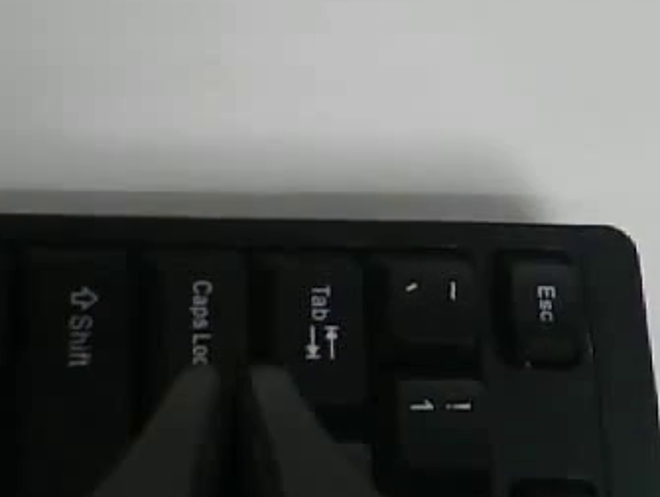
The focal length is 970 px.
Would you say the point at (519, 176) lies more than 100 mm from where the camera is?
Yes

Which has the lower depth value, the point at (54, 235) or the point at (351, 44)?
The point at (54, 235) sits closer.

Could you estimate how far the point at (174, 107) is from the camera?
It's roughly 181 mm from the lens.

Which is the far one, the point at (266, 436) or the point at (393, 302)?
That would be the point at (393, 302).

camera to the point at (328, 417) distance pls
Estimated at 153 mm.

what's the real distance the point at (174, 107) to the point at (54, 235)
~40 mm

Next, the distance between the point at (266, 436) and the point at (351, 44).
114 mm

